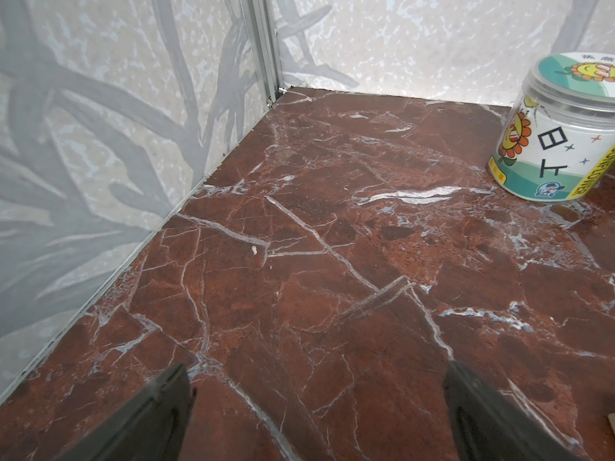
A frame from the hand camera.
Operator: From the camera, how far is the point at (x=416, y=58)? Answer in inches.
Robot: 14.2 in
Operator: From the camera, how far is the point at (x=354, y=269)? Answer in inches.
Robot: 7.9 in
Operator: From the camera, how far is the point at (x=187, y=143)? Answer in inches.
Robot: 13.4 in
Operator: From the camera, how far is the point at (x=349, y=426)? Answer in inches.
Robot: 5.6 in
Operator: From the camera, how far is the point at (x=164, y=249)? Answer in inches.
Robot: 9.2 in
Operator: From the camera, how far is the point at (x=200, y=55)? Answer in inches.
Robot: 12.9 in
